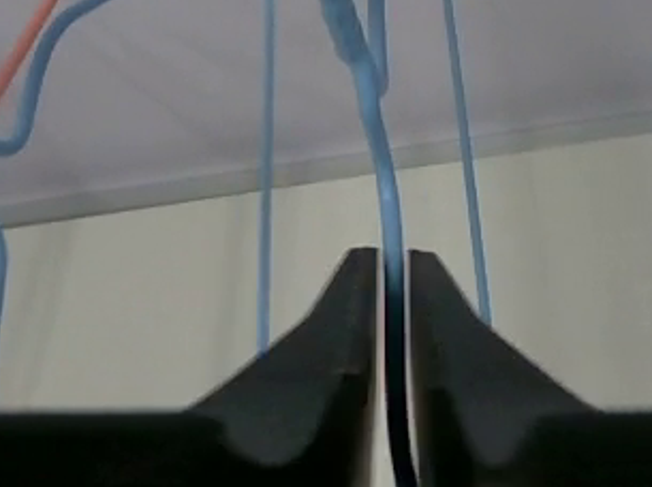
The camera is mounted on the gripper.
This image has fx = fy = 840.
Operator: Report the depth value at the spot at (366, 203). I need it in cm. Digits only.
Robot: 66.0
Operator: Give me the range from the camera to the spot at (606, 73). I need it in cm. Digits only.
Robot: 59.8
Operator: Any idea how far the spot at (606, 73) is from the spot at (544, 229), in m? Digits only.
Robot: 0.125
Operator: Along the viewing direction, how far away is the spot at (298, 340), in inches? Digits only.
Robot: 4.0
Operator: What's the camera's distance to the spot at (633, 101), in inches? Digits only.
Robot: 24.5
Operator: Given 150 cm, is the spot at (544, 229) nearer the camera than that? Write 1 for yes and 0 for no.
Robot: 1
